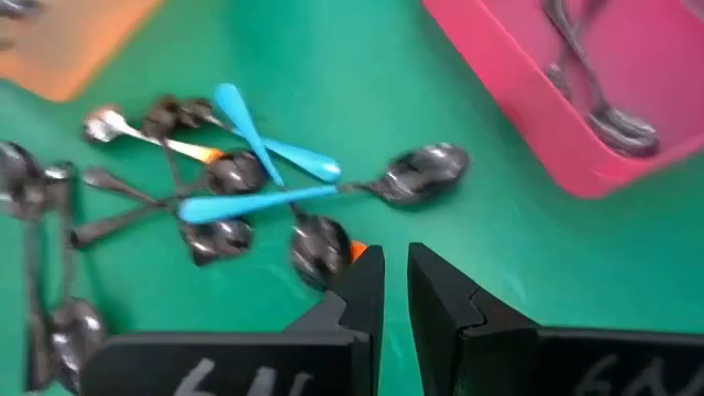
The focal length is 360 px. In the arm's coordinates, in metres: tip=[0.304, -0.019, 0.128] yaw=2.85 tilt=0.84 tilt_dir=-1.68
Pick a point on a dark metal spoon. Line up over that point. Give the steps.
Dark metal spoon: at (627, 133)
Spot straight below the gripper: (411, 321)
Offset right in the picture ≈ 0.152 m
Offset up in the picture ≈ 0.113 m
Picture right, in the arm's axes = (cos(yaw), sin(yaw)) = (cos(2.85), sin(2.85)) = (-0.958, 0.287)
Picture up, in the arm's axes = (-sin(yaw), cos(yaw)) = (-0.287, -0.958)
Move = offset right × picture right + offset up × picture up = 0.152 × (-0.958, 0.287) + 0.113 × (-0.287, -0.958) = (-0.178, -0.065) m
Target = tip + move = (0.304, -0.019) + (-0.178, -0.065) = (0.126, -0.084) m
Length of the move = √((-0.178)² + (-0.065)²) = 0.189 m
Lined up to begin with (within 0.02 m)? 0.189 ≥ 0.02, so no
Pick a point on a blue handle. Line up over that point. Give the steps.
Blue handle: at (204, 209)
Spot straight below the gripper: (411, 321)
Offset right in the picture ≈ -0.138 m
Offset up in the picture ≈ 0.072 m
Picture right, in the arm's axes = (cos(yaw), sin(yaw)) = (cos(2.85), sin(2.85)) = (-0.958, 0.287)
Picture up, in the arm's axes = (-sin(yaw), cos(yaw)) = (-0.287, -0.958)
Move = offset right × picture right + offset up × picture up = -0.138 × (-0.958, 0.287) + 0.072 × (-0.287, -0.958) = (0.112, -0.109) m
Target = tip + move = (0.304, -0.019) + (0.112, -0.109) = (0.416, -0.128) m
Length of the move = √(0.112² + (-0.109)²) = 0.156 m
Lined up to begin with (within 0.02 m)? 0.156 ≥ 0.02, so no
